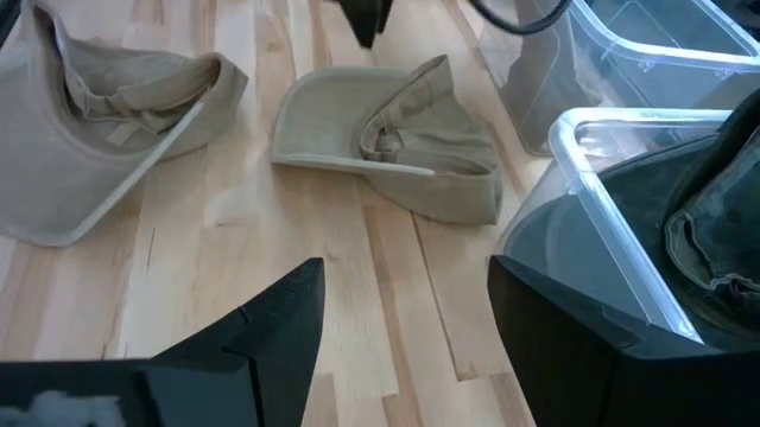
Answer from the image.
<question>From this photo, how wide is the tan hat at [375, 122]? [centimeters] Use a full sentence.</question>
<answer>The estimated width of the tan hat at [375, 122] is 21.7cm.</answer>
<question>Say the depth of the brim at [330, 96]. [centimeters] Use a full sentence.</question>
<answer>The estimated depth of the brim at [330, 96] from the camera is 38.7cm.</answer>
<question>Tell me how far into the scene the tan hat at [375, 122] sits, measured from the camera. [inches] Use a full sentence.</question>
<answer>Seen from the camera, the tan hat at [375, 122] lies at a depth of 15.1in.</answer>
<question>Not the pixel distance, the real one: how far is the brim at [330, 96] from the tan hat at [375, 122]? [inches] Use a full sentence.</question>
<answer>A string stretched from the brim at [330, 96] to the tan hat at [375, 122] would measure 2.1in.</answer>
